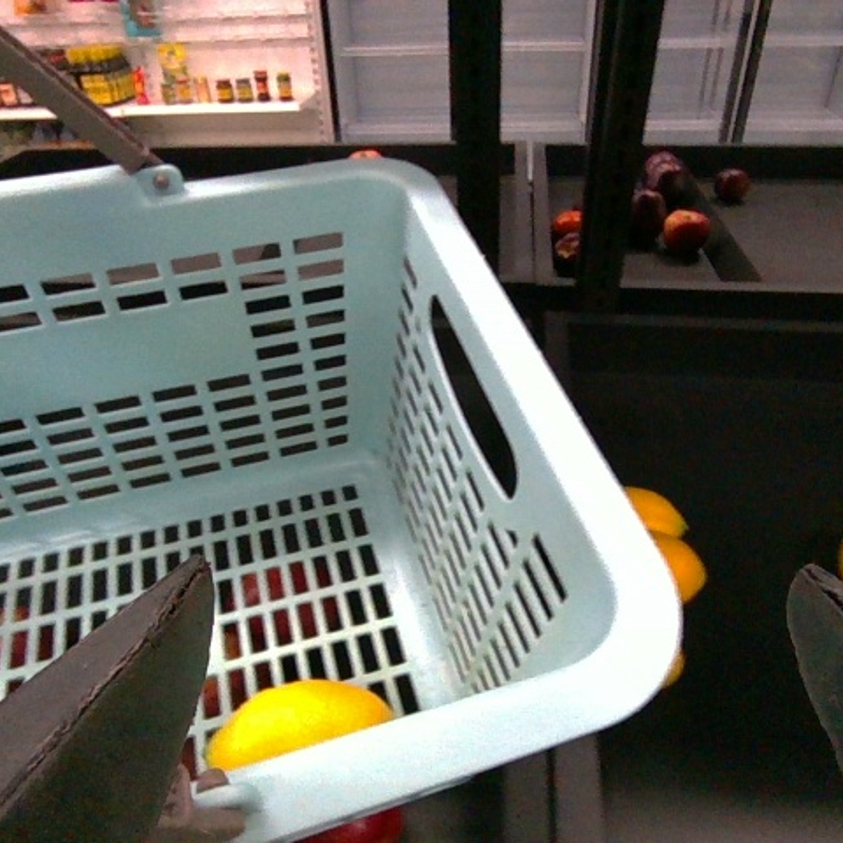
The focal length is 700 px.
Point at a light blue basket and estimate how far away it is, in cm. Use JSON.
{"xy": [148, 369], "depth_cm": 35.3}
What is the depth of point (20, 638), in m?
0.37
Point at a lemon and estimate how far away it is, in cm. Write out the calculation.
Location: (295, 715)
Opposite edges: (210, 742), (371, 692)
Size in the image = sqrt((371 - 210)**2 + (742 - 692)**2) = 169 px
Physical size ~ 6.9 cm
Depth = focal length * physical size / size in the image = 700 * 6.9 / 169 = 28.6 cm
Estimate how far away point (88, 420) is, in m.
0.36
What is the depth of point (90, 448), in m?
0.39
